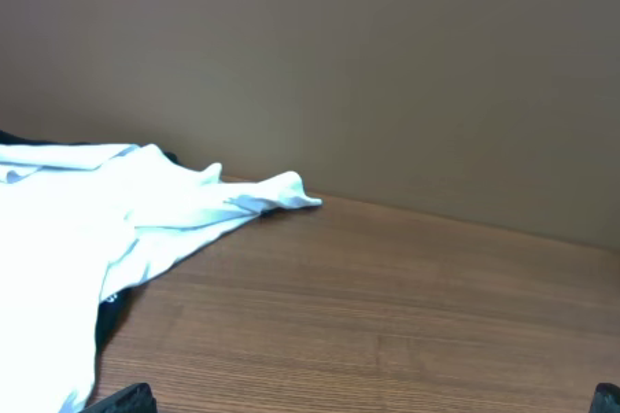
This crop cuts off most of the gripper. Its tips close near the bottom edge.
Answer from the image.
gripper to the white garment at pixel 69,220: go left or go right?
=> Left.
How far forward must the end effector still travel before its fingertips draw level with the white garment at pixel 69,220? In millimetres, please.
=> 284 mm.
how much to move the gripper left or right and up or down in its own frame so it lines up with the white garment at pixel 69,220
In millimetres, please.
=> Left 267 mm and down 75 mm.
